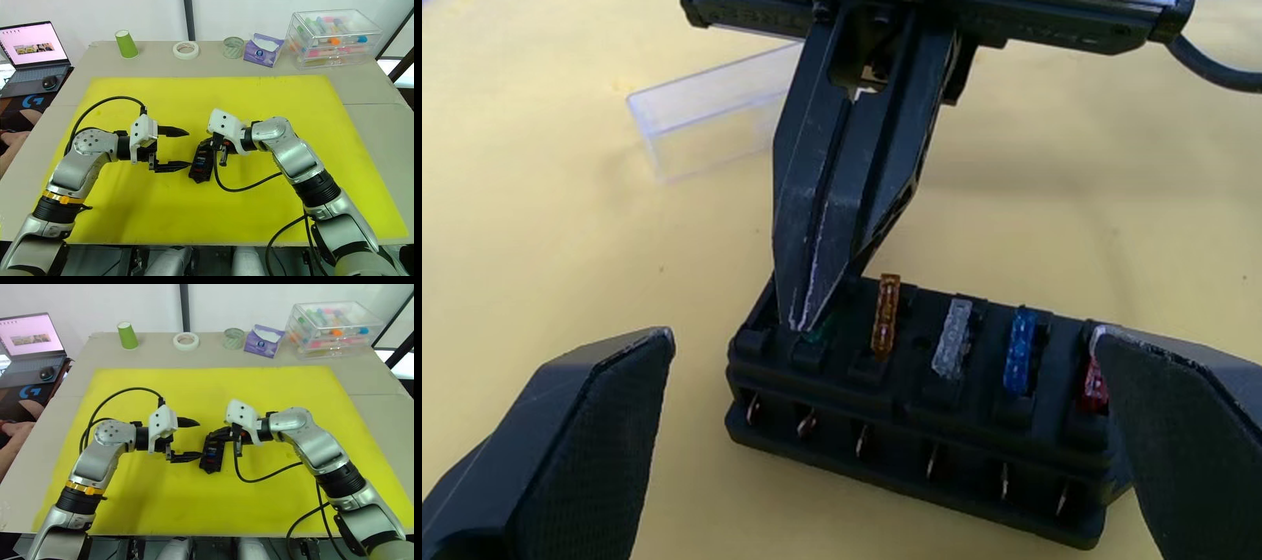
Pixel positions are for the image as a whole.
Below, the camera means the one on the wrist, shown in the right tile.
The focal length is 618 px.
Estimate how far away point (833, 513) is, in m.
0.151
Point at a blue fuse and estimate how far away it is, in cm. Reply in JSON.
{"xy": [1023, 350], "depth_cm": 13.9}
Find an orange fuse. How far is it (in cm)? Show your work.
Position in the image: (888, 316)
Edges: (880, 360), (892, 275)
Apparent span = √((892 - 880)² + (360 - 275)²) = 86 px
Real span ≈ 2.1 cm
Distance = focal length · real span / apparent span = 618 · 2.1 / 86 = 15.1 cm
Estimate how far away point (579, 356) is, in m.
0.081
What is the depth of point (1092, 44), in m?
0.137
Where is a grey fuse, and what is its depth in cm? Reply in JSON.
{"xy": [953, 340], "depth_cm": 14.3}
